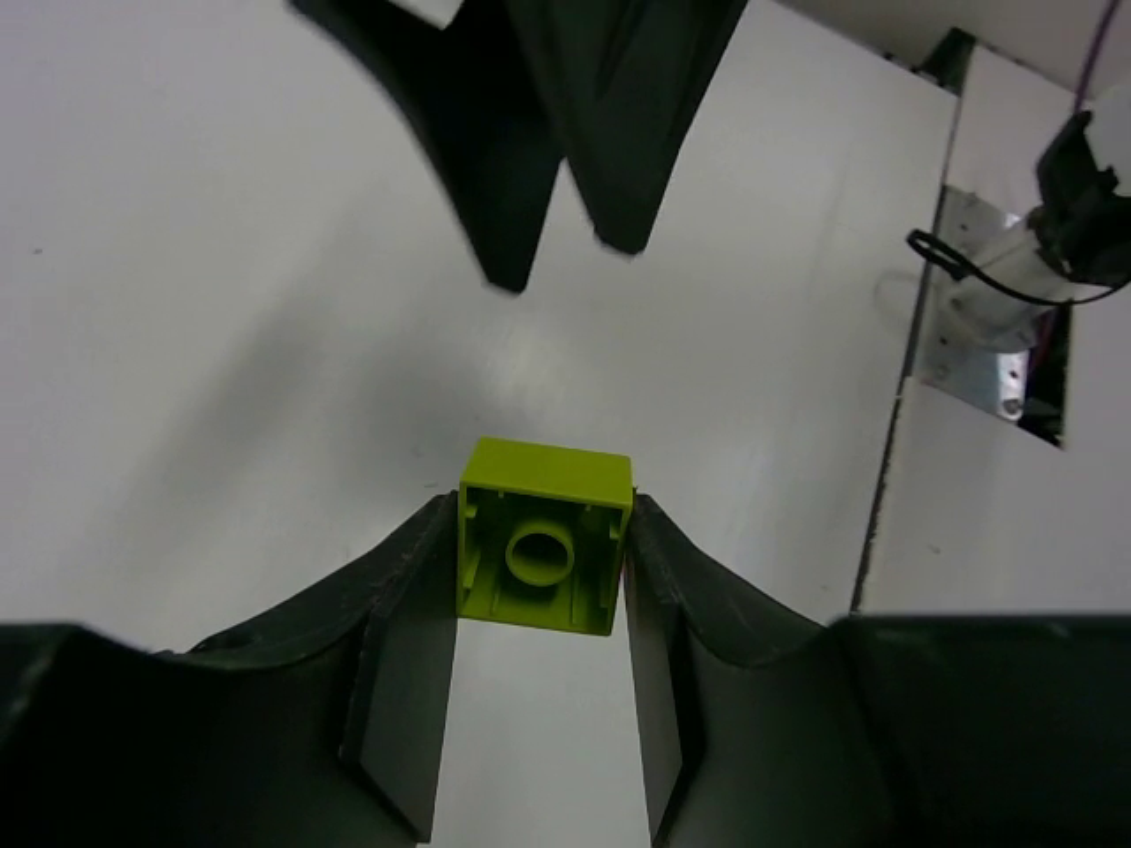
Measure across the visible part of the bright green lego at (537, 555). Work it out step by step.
Real span ≈ 3.7 cm
Opposite edges: (528, 624), (552, 447)
Apparent span = sqrt((552 - 528)^2 + (624 - 447)^2) = 179 px
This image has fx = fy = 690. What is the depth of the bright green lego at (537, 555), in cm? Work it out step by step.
Depth = focal length * real span / apparent span = 690 * 3.7 / 179 = 14.3 cm
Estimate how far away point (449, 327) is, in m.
0.446
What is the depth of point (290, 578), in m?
0.370
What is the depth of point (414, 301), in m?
0.447
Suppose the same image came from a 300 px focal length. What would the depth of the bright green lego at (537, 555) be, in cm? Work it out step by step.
Depth = focal length * real span / apparent span = 300 * 3.7 / 179 = 6.2 cm
